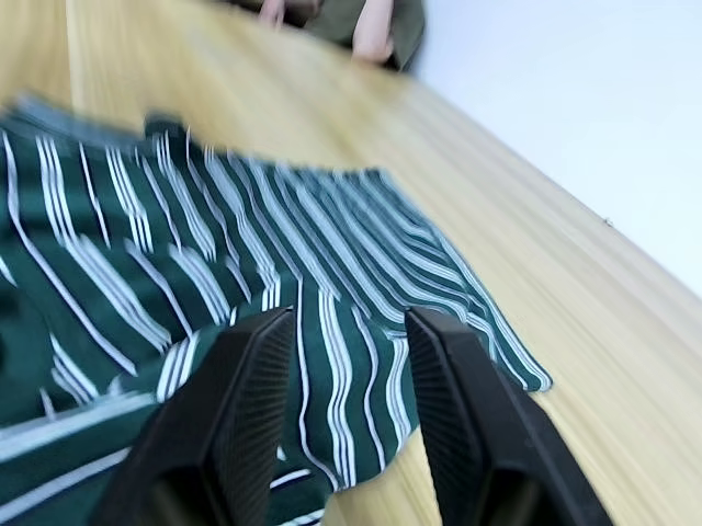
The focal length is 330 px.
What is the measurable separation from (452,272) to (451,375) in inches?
10.23

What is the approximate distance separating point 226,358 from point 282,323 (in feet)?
0.074

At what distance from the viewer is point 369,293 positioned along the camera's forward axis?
24.8 centimetres

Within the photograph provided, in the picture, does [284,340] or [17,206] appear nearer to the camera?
[284,340]

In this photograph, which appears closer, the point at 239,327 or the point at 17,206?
the point at 239,327

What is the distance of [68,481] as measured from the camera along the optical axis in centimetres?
11.7

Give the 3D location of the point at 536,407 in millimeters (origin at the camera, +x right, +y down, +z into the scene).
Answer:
(33, 22, 61)

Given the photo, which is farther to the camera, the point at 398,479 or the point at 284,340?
the point at 398,479

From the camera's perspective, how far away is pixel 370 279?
0.261 m

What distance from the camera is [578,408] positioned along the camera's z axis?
246 mm

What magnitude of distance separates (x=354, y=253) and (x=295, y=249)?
0.053m

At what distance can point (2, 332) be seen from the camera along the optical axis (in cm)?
13.8

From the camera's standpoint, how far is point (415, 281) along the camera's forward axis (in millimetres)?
282

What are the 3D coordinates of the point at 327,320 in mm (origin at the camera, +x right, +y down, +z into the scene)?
(-15, 21, 202)

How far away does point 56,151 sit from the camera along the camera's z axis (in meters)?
0.207

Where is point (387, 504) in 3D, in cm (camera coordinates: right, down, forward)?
(1.6, 10.0, 15.2)

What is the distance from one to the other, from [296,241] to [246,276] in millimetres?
62

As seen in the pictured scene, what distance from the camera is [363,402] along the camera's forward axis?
175 millimetres

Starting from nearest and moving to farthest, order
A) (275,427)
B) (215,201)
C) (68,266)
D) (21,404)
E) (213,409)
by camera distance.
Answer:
(213,409) → (275,427) → (21,404) → (68,266) → (215,201)

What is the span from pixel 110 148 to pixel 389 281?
22.3cm

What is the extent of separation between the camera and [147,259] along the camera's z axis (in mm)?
185

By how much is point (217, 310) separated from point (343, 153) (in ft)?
0.976

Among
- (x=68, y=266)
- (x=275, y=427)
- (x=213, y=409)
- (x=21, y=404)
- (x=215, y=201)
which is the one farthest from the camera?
(x=215, y=201)
